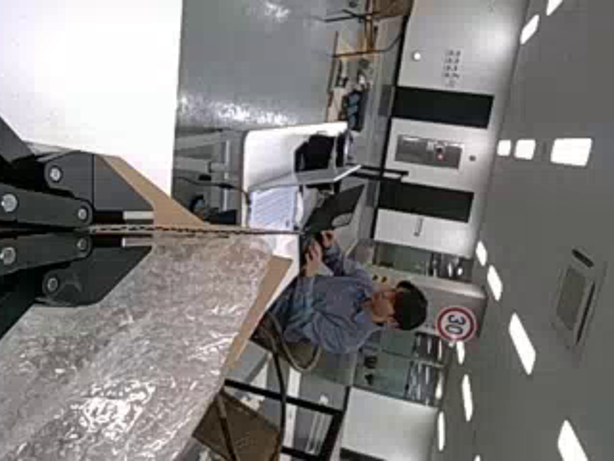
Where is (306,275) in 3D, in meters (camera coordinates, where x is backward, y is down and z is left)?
(-1.782, 0.193, 0.002)

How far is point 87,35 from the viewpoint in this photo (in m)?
0.411

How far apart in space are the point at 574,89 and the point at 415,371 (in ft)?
27.525

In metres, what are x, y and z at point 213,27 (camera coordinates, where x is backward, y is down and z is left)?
(-2.246, -1.097, 0.501)

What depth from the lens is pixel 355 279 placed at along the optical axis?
2.115m

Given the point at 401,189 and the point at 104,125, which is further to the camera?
the point at 401,189

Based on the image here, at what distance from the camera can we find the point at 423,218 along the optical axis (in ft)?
31.730

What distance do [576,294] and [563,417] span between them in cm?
109.3

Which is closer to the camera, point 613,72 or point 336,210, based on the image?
point 336,210

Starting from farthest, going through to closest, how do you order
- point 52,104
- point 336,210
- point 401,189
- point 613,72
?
point 401,189 → point 613,72 → point 336,210 → point 52,104

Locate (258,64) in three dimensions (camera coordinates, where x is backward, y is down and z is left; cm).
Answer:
(-278.4, -111.5, 32.5)

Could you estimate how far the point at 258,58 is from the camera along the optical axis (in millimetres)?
2752

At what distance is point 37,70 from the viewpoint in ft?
1.215

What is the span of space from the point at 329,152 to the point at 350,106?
3809 millimetres

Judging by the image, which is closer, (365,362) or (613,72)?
(613,72)

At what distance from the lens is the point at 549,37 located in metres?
6.267

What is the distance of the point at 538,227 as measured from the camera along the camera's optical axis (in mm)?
5246

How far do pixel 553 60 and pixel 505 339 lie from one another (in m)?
4.078

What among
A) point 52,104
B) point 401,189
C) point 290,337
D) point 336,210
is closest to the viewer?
point 52,104

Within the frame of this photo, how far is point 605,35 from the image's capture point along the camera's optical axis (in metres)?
4.158

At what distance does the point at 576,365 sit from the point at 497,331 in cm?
291.7

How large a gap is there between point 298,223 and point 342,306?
0.617 meters

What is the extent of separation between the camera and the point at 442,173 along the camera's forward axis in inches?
367.80
